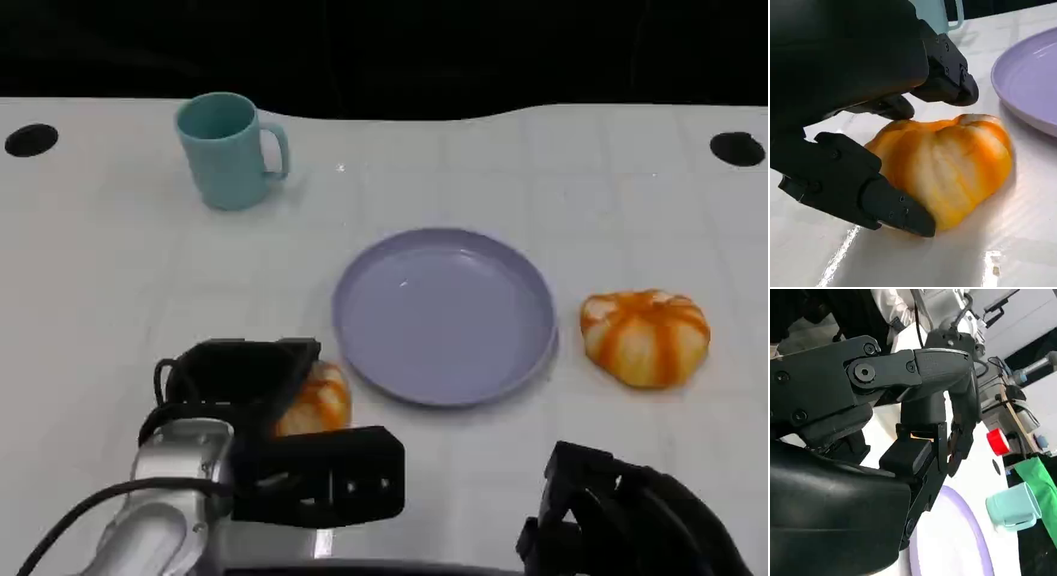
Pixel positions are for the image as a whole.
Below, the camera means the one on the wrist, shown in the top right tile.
[request] Tell me the distance between the bread near (944, 164) and pixel (929, 269). No need to be exact.
[reply] about 6cm
[request] How far off is pixel (989, 155) from whoever took this picture? No need to be exact.
[reply] about 13cm
[request] Checking: how far is the bread near (944, 164) from my camera right now? No need to be exact.
[reply] about 13cm
